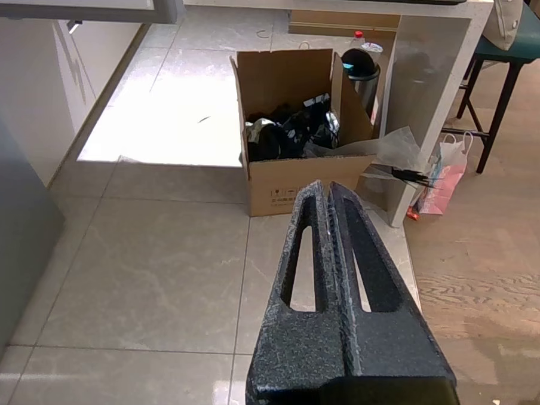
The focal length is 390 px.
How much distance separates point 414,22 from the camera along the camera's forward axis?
124.7cm

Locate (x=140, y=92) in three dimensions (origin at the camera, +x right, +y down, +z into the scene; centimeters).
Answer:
(-64.7, -55.1, 197.7)

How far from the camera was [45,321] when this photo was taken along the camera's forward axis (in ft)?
4.040

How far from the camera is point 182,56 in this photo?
2220 mm

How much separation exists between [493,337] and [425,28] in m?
0.990

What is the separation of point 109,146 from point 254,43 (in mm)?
1106

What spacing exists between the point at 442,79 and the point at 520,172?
930 mm

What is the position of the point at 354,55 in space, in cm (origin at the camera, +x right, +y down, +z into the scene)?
(34.4, -60.1, 155.4)

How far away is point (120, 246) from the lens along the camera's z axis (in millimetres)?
1407

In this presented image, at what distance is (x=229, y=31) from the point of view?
94.87 inches

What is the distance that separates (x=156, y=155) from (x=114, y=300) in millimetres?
672

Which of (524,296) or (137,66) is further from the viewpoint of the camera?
(137,66)

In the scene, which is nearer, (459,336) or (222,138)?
(459,336)

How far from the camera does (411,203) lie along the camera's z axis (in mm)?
1488

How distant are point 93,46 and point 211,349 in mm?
1397

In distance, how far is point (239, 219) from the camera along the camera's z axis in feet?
4.858

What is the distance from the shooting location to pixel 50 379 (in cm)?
112.2

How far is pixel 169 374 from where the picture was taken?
1129 millimetres

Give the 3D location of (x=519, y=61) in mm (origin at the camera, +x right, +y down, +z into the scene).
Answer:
(852, -483, 1258)

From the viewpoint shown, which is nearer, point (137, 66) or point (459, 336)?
point (459, 336)

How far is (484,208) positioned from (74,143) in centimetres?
176.2
